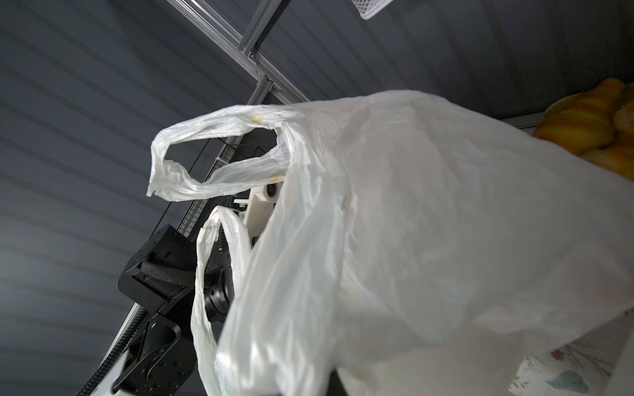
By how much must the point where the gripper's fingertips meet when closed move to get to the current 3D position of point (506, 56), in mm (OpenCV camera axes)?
(333, -262, 272)

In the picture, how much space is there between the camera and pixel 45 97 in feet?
1.466

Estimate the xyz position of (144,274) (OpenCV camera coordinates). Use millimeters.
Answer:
(-158, 75, 219)

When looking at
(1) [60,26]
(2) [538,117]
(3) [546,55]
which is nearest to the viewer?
(3) [546,55]

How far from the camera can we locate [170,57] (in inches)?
21.70

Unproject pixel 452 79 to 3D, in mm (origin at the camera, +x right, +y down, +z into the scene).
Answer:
(293, -212, 441)

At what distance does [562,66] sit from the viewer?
0.345 metres

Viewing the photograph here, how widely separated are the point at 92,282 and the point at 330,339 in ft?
2.150

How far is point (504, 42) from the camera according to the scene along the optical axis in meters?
0.351

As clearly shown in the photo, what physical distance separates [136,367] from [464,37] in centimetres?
61.3

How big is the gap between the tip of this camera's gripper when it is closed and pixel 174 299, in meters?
0.198

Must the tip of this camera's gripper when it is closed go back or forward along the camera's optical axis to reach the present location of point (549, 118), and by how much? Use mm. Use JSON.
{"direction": "forward", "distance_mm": 252}

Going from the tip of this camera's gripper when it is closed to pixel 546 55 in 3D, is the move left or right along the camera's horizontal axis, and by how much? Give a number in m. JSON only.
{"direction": "right", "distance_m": 0.373}

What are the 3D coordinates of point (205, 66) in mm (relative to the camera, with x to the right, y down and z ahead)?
(-266, -316, 593)

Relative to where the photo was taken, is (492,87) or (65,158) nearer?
(492,87)

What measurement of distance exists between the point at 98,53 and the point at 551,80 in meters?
0.877

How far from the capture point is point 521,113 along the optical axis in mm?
438

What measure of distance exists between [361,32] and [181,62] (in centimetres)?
44.5

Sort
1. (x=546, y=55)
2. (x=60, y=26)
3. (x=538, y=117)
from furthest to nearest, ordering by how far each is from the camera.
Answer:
1. (x=60, y=26)
2. (x=538, y=117)
3. (x=546, y=55)

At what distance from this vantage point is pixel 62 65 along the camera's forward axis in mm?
457

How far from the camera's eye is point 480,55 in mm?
383

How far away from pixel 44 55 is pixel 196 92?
27.7cm

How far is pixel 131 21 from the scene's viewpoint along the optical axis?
1.675ft

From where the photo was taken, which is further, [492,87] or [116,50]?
[116,50]

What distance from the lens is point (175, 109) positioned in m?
0.562

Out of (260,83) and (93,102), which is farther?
(260,83)

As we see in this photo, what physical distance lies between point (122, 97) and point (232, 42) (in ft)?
0.983
